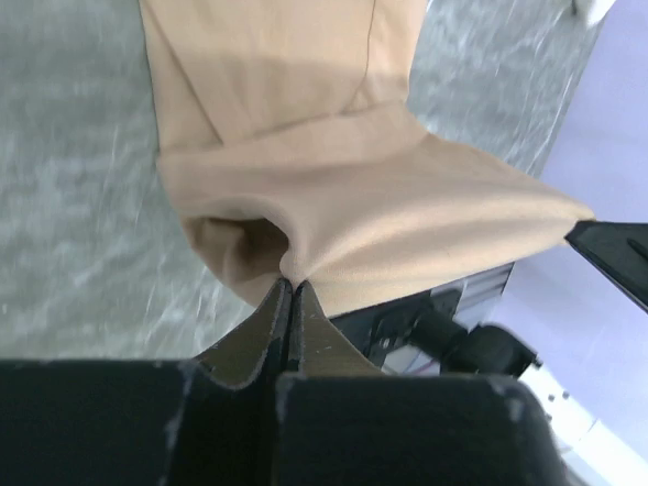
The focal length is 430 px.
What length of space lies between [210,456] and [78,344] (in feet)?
0.926

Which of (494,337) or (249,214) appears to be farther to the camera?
(494,337)

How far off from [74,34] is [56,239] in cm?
11.1

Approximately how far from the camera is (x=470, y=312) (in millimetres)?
753

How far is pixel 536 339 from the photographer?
78.3cm

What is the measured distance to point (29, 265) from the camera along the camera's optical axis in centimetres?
23.8

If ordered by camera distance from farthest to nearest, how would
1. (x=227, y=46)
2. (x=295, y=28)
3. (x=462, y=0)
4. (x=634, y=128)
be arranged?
1. (x=634, y=128)
2. (x=462, y=0)
3. (x=295, y=28)
4. (x=227, y=46)

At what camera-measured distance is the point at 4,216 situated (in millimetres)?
219

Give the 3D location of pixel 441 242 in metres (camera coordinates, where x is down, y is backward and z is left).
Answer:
(0.000, -0.204, -0.055)

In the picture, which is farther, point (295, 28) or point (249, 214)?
point (295, 28)

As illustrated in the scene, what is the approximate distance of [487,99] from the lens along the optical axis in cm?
49.3

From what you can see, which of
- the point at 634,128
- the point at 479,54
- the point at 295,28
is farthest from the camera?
the point at 634,128

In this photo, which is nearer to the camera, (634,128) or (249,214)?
(249,214)

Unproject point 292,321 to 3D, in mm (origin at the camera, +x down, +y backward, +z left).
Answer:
(19, -106, 8)

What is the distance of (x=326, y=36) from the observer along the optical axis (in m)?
0.297

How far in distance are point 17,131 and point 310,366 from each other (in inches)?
9.43

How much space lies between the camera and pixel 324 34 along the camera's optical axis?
0.295 metres

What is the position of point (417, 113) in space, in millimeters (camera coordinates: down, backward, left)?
(-125, -417, -90)

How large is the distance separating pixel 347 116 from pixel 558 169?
529mm

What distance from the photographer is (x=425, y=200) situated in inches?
8.17

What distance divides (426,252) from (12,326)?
23.9 centimetres

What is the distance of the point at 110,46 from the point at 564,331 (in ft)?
2.569

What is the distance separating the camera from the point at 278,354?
0.084 m
